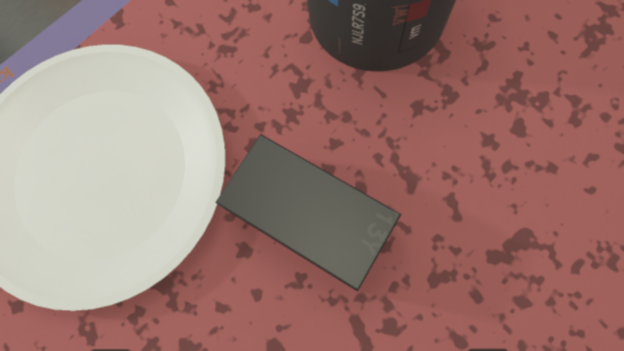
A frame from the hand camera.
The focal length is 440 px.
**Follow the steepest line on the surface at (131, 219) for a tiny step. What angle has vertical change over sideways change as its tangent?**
0 degrees

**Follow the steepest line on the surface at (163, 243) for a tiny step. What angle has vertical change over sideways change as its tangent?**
23 degrees

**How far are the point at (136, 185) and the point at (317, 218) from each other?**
9.9 centimeters

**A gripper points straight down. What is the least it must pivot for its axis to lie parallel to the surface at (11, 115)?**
65 degrees

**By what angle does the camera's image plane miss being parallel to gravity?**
75 degrees

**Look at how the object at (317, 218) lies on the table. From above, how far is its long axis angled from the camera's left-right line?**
31 degrees

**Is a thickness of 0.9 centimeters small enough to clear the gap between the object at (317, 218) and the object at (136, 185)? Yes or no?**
no

